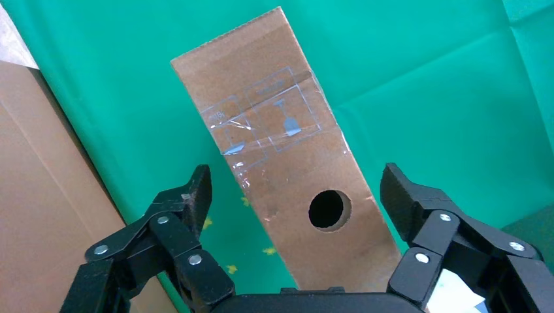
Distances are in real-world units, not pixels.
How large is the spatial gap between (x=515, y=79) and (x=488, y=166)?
72mm

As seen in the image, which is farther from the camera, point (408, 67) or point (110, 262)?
point (408, 67)

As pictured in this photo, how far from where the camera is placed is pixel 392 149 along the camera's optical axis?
0.776 feet

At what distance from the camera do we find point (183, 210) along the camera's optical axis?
118 millimetres

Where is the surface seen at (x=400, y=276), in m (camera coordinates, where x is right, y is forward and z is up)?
(0.035, 0.078, -0.033)

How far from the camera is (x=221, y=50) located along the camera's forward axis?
0.123m

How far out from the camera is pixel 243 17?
0.683 feet

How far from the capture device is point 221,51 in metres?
0.123

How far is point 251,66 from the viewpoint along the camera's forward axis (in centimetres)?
12.3

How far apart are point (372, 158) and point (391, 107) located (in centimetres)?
4.5

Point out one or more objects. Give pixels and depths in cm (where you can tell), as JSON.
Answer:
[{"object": "box", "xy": [274, 144], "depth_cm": 12.7}, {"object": "carton wall", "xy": [40, 216]}]

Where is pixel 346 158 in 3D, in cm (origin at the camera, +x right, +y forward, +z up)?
(3.4, 12.8, -0.1)

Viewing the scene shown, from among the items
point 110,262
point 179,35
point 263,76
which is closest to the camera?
point 110,262

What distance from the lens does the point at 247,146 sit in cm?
12.6

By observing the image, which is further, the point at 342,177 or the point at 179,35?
the point at 179,35

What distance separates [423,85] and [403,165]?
6.7 centimetres

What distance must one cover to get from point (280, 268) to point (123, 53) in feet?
0.694

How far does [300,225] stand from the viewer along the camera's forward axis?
131 millimetres
